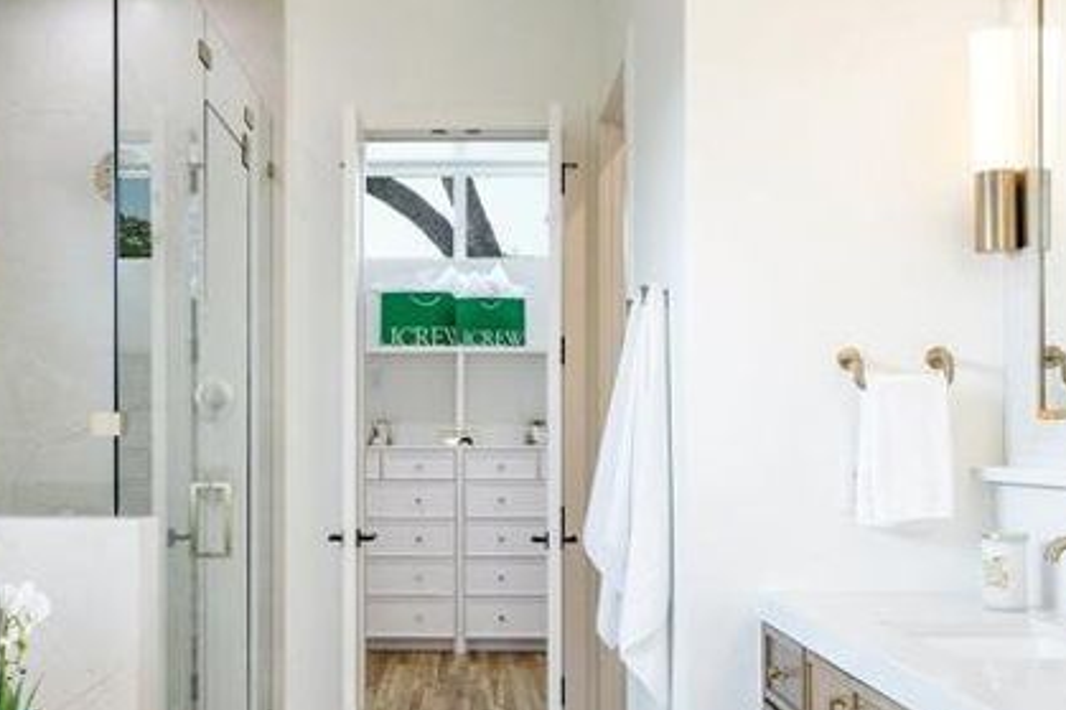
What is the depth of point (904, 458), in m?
2.445
